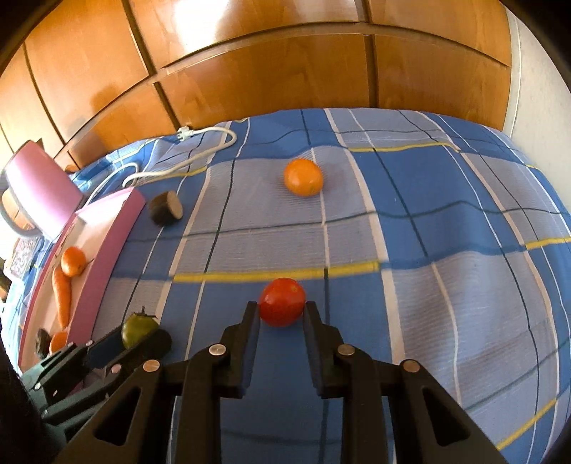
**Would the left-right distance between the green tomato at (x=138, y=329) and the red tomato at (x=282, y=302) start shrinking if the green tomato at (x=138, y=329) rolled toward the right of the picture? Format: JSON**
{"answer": "yes"}

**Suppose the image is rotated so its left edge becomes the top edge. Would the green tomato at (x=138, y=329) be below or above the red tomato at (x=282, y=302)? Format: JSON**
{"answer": "above"}

